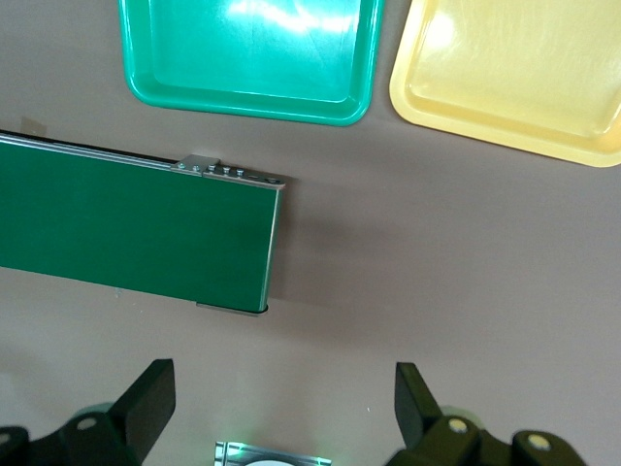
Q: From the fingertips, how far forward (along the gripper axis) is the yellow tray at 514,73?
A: 23.5cm
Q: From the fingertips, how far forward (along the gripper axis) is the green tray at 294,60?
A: 25.0cm
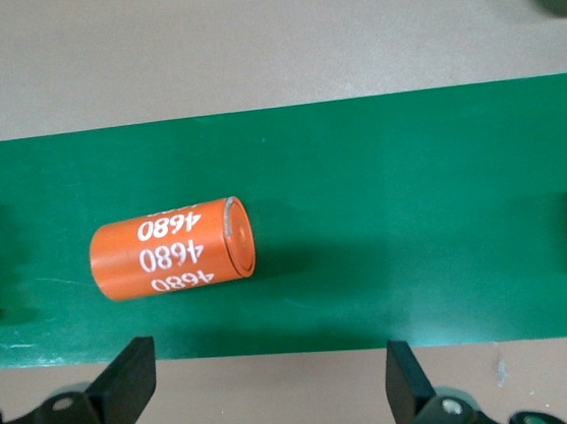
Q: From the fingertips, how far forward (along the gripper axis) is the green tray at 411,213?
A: 6.8cm
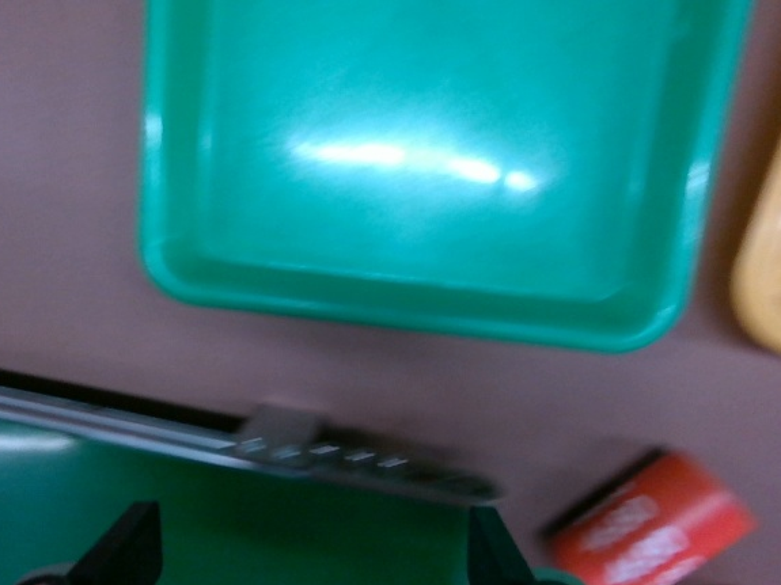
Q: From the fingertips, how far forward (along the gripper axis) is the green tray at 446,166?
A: 10.5cm
